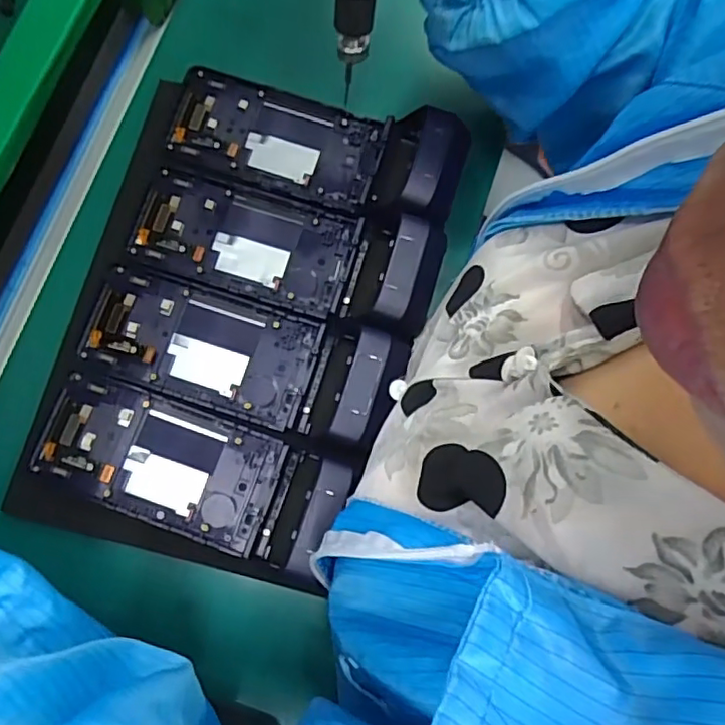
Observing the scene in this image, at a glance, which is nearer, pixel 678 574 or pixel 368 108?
pixel 678 574

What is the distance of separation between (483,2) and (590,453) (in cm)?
26.8

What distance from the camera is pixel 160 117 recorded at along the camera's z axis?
45.5 cm

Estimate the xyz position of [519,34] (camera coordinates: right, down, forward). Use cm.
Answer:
(8.7, -18.4, 34.0)

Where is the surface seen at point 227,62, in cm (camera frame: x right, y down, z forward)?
(-12.5, -27.4, 53.0)

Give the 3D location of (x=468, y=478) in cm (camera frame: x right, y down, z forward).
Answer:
(4.2, 4.7, 24.1)

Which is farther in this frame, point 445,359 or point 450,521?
point 445,359

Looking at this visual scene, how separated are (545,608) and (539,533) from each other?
0.04 meters

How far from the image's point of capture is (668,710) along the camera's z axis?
15.3cm

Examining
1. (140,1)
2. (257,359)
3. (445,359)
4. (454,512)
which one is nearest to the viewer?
(454,512)

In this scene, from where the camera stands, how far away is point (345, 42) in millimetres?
352

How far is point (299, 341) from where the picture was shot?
42.0cm

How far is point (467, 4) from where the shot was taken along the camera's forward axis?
0.34m

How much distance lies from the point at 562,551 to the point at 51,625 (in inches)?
9.20

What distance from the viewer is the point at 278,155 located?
454 millimetres

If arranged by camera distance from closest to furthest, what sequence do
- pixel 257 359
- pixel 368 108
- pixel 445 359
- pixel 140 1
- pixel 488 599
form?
pixel 488 599 < pixel 445 359 < pixel 257 359 < pixel 140 1 < pixel 368 108

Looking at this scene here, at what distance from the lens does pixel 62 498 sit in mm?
377

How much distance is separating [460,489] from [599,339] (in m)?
0.08

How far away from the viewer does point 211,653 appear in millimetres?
385

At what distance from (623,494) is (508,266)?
0.15 metres

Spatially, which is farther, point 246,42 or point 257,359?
point 246,42

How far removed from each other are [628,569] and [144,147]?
42.7 centimetres

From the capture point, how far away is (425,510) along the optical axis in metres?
0.25
